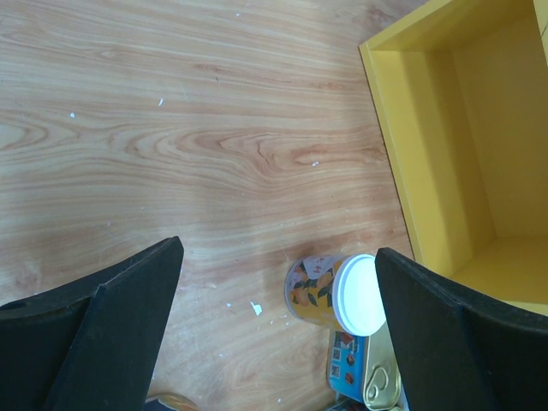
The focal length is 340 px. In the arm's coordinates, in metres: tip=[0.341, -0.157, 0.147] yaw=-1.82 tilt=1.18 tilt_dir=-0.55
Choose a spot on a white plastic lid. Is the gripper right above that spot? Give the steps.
White plastic lid: at (358, 308)
Spot straight below the gripper: (177, 260)
Gap right in the image ~ 0.125 m
Gap up in the image ~ -0.034 m
Image right, in the arm's axes = (cos(yaw), sin(yaw)) = (cos(-1.82), sin(-1.82)) = (-0.247, -0.969)
Image up, in the arm's axes = (-sin(yaw), cos(yaw)) = (0.969, -0.247)
Move = gap right * image right + gap up * image up = 0.125 * (-0.247, -0.969) + (-0.034) * (0.969, -0.247) = (-0.064, -0.113) m
New position = tip + move = (0.341, -0.157) + (-0.064, -0.113) = (0.277, -0.270) m
Distance to move = sqrt((-0.064)**2 + (-0.113)**2) = 0.130 m
Lined up (within 0.02 m)? 0.130 >= 0.02, so no
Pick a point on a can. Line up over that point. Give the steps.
Can: at (331, 291)
Spot straight below the gripper: (177, 260)
Gap right in the image ~ 0.105 m
Gap up in the image ~ -0.022 m
Image right, in the arm's axes = (cos(yaw), sin(yaw)) = (cos(-1.82), sin(-1.82)) = (-0.247, -0.969)
Image up, in the arm's axes = (-sin(yaw), cos(yaw)) = (0.969, -0.247)
Move = gap right * image right + gap up * image up = 0.105 * (-0.247, -0.969) + (-0.022) * (0.969, -0.247) = (-0.047, -0.096) m
New position = tip + move = (0.341, -0.157) + (-0.047, -0.096) = (0.294, -0.253) m
Distance to move = sqrt((-0.047)**2 + (-0.096)**2) = 0.107 m
Already lined up (within 0.02 m)? 0.107 >= 0.02, so no
